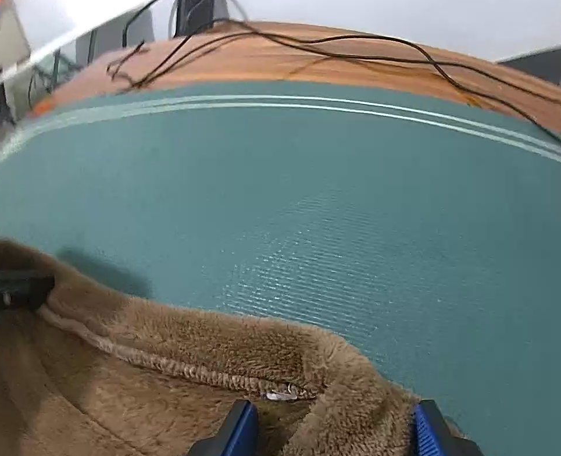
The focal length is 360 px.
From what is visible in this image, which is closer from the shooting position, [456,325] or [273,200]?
[456,325]

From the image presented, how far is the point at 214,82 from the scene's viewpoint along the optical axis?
1.060 feet

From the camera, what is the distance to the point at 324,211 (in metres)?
0.183

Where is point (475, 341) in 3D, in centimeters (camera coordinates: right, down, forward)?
(7.9, 4.3, 12.5)

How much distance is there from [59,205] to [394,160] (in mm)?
233

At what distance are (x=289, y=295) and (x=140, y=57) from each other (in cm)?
48.0

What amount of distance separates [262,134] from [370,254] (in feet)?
0.406

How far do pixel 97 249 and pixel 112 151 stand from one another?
0.111 meters

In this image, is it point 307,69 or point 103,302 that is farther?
point 307,69

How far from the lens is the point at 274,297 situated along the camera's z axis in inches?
5.95

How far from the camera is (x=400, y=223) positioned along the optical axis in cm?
17.2

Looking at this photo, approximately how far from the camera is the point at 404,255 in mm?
158

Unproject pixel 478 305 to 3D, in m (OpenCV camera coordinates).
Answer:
(0.085, 0.030, 0.136)

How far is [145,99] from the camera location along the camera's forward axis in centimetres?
33.0

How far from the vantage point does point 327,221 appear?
0.178m

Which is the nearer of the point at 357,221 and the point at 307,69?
the point at 357,221

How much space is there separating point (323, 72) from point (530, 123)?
18.4cm

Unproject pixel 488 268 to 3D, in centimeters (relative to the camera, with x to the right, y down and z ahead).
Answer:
(9.7, 1.5, 14.9)

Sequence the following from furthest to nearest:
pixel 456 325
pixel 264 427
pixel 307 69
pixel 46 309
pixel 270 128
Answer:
pixel 307 69, pixel 270 128, pixel 46 309, pixel 456 325, pixel 264 427

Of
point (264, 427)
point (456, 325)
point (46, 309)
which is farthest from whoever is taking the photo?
point (46, 309)

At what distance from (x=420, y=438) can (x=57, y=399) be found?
0.488ft

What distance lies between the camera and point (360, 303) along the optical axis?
0.473 ft

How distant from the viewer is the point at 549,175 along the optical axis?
192 mm
